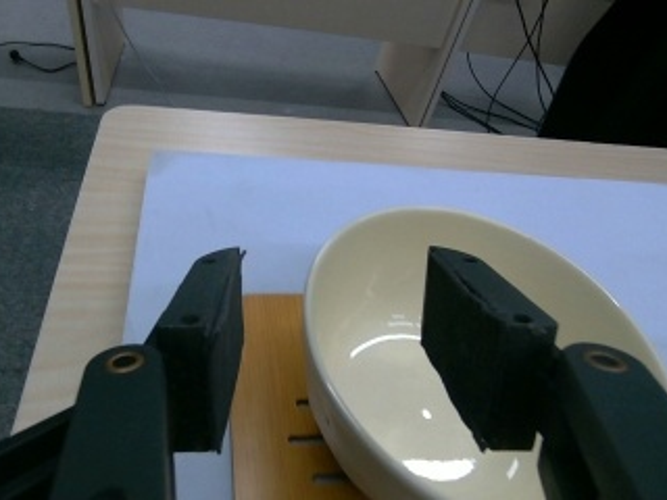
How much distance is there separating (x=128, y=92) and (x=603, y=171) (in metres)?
1.608

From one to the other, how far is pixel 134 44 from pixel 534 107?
180.3 centimetres

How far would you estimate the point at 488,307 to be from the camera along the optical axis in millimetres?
80

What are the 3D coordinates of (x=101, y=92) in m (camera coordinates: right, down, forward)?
(-0.788, -0.534, 1.468)

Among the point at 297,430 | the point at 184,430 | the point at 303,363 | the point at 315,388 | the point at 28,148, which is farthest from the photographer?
the point at 28,148

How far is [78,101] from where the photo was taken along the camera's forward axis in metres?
1.479

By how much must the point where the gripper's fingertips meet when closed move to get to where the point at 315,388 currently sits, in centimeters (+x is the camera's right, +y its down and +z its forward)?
(-0.6, 3.3, 2.0)

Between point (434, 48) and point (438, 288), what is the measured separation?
178.0 cm

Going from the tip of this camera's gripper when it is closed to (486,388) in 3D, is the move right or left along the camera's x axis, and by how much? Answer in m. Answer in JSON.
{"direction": "right", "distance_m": 0.025}

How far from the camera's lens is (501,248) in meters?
0.195

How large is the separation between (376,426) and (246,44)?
2.247m

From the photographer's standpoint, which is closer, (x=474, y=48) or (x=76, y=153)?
(x=76, y=153)

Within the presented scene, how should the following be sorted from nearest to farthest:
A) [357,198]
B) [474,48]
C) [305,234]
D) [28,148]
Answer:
[305,234], [357,198], [28,148], [474,48]

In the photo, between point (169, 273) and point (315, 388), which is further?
point (169, 273)

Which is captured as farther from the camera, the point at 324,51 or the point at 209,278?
the point at 324,51

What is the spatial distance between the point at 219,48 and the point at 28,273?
1.468m

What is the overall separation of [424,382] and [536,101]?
2.237m

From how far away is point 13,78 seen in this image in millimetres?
1490

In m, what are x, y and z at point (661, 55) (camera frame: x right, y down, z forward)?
(0.898, -0.535, 1.311)

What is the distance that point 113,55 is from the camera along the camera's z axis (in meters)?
1.628

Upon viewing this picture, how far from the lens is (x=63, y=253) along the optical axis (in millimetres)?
241

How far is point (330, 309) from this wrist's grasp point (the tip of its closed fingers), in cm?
6.2

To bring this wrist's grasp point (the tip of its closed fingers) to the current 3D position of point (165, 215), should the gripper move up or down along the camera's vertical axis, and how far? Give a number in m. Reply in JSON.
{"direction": "up", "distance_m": 0.027}

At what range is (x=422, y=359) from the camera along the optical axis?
0.670 ft

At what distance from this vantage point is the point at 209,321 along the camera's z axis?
0.072 meters

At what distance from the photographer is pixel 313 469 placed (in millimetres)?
170

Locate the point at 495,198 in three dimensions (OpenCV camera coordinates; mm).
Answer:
(117, -37, 340)
